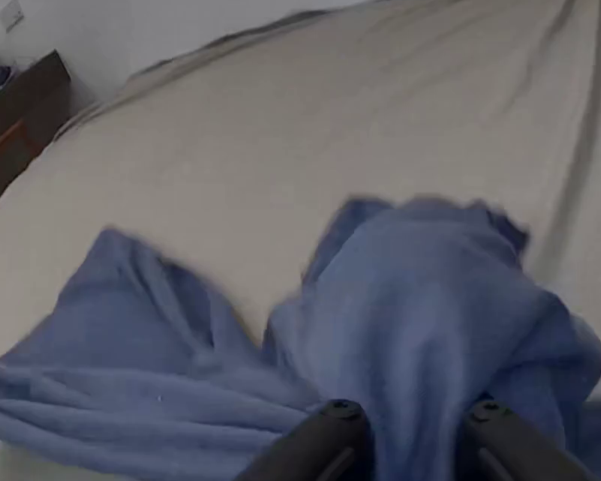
(1) please estimate depth for the spot at pixel 46,100
Solution: About 59.4 inches.
(2) please estimate depth for the spot at pixel 353,440
Solution: About 3.4 inches.
(3) please estimate depth for the spot at pixel 436,469
Solution: About 3.5 inches.
(4) please estimate depth for the spot at pixel 340,189
Solution: About 16.6 inches.
(5) please estimate depth for the spot at pixel 288,33
Solution: About 40.6 inches.
(6) please estimate depth for the spot at pixel 543,61
Solution: About 18.3 inches.
(7) Estimate how far from the lens the spot at pixel 64,172 is.
Solution: About 35.2 inches.
